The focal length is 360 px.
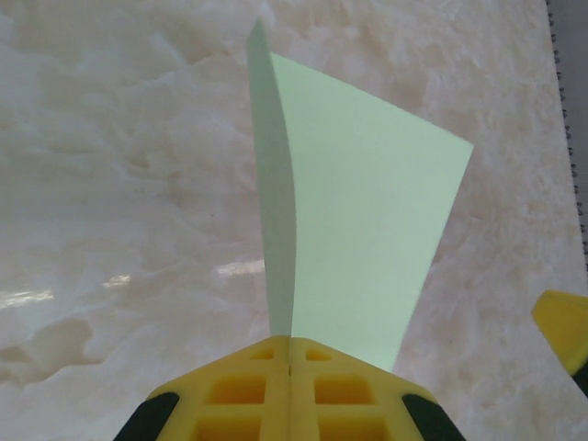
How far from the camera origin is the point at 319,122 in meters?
0.121

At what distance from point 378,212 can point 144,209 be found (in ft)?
0.460

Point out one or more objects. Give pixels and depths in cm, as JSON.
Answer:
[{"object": "marbled table", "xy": [111, 184], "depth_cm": 20.2}]

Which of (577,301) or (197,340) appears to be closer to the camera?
(577,301)

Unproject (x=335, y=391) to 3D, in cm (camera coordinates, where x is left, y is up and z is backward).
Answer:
(-1.0, -3.4, -7.3)

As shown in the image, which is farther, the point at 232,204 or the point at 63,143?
the point at 232,204

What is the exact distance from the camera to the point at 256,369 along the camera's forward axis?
7.3cm

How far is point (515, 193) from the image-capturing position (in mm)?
407

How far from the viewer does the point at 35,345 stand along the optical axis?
0.585ft

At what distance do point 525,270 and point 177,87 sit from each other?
0.404 m

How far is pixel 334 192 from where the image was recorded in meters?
0.124

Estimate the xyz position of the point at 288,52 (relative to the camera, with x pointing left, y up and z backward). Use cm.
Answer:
(-0.1, 12.8, -27.0)

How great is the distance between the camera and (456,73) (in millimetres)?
371

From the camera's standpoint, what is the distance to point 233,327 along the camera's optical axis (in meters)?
0.230

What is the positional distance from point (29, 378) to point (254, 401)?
164mm

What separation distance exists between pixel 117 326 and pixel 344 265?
0.141 m

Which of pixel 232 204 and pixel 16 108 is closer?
pixel 16 108

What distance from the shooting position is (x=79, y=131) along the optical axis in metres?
0.197
